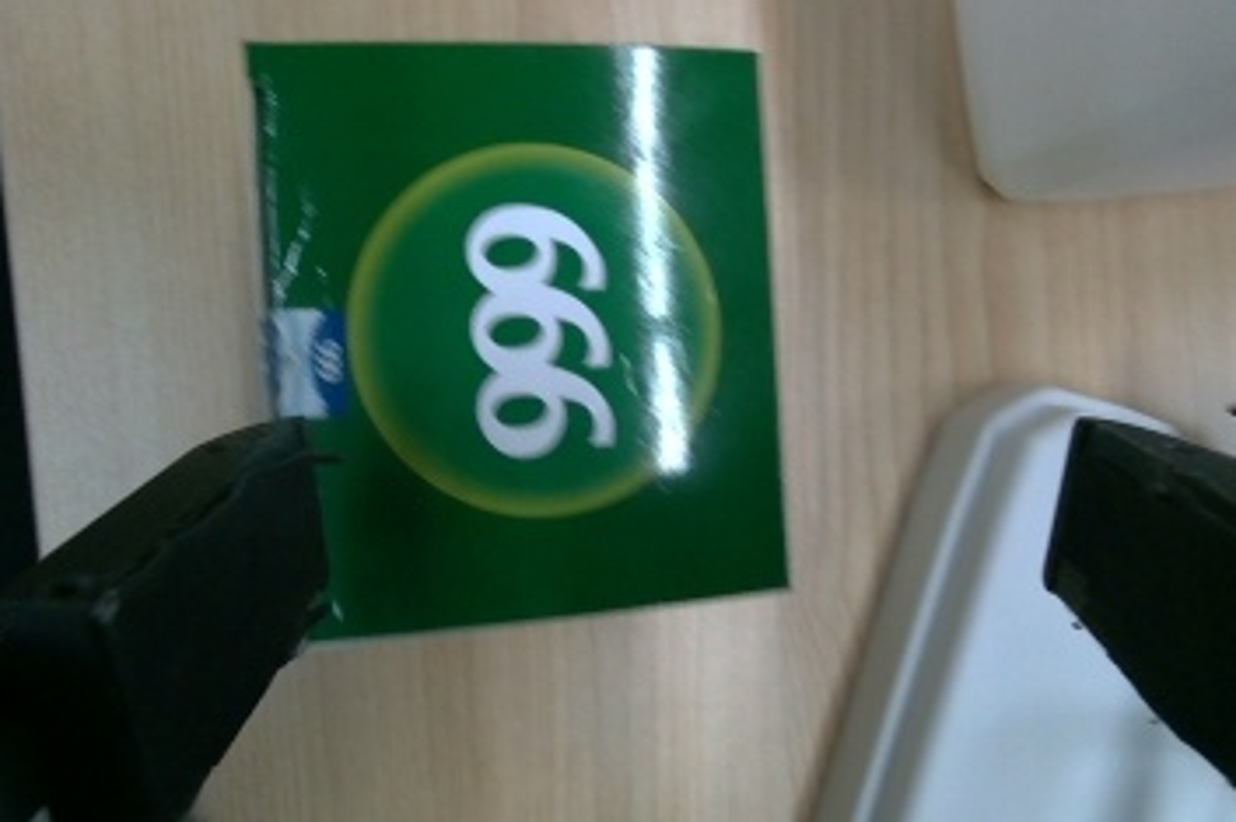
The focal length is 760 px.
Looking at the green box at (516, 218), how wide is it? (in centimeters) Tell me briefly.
The span of the green box at (516, 218) from edge to edge is 7.2cm.
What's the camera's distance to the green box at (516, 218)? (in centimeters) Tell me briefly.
Measured from the camera, the green box at (516, 218) is 10.9cm away.
